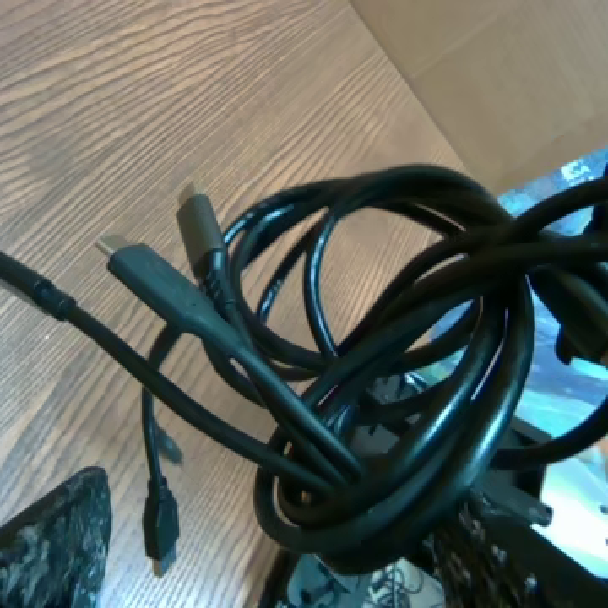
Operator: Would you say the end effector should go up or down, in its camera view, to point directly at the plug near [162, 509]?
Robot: down
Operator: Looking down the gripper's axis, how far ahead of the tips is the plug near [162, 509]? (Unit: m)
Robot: 0.184
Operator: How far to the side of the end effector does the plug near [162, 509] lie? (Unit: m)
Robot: left: 0.075
